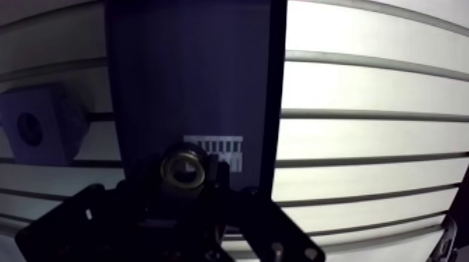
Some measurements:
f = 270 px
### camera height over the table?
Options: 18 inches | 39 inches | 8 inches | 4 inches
8 inches

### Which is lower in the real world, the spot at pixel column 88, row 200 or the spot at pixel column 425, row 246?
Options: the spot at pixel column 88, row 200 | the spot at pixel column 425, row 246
the spot at pixel column 425, row 246

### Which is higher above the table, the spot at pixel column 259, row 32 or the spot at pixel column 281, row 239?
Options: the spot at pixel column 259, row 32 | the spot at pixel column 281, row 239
the spot at pixel column 281, row 239

